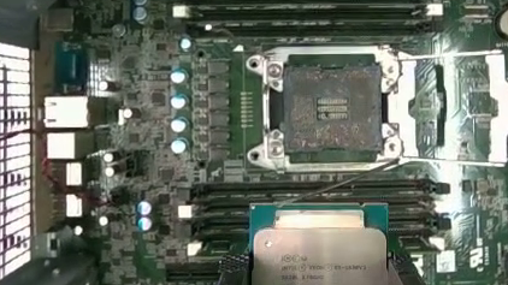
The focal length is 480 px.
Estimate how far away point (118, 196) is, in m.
0.281
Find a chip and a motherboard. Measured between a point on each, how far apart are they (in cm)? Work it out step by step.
Chip: at (331, 104), depth ≈ 28.9 cm
Motherboard: at (242, 85), depth ≈ 29.0 cm
Difference in the image plane ≈ 5.5 cm
Depth difference = 29.0 − 28.9 = 0.1 cm
Straight-line distance = √(difference in the image plane² + depth difference²) = √(5.5² + 0.1²) = 5.5 cm
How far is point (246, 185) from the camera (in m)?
0.284
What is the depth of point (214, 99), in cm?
28.4
